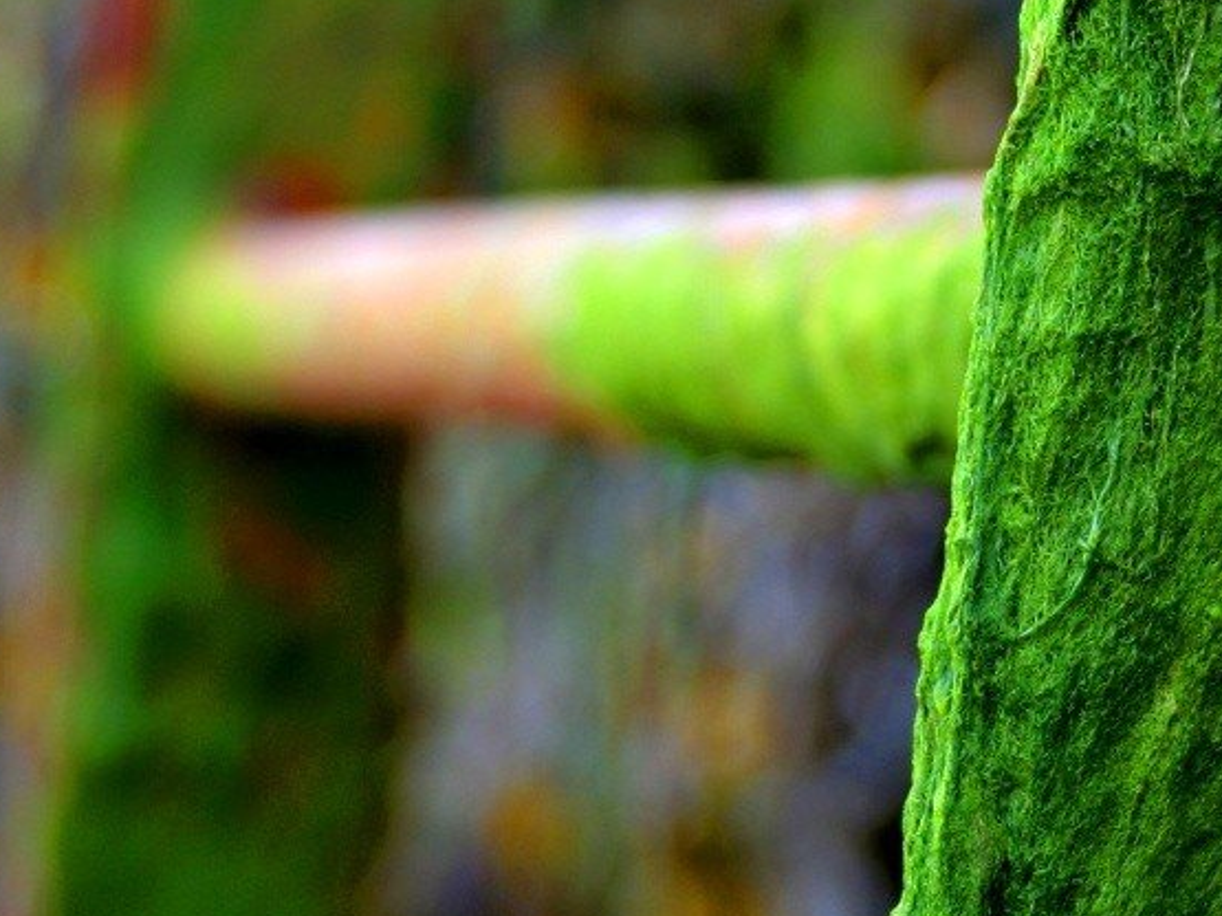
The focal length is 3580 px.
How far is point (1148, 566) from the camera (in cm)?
29.0
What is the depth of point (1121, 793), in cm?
29.2
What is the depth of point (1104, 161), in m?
0.29
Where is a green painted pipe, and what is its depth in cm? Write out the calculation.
Position in the image: (604, 315)
Endpoints: (153, 315), (965, 322)
Size in pixels = sqrt((965 - 153)^2 + (322 - 315)^2) = 812 px
Real size: about 9.6 cm
Distance from the camera = focal length * real size / size in pixels = 3580 * 9.6 / 812 = 42.3 cm
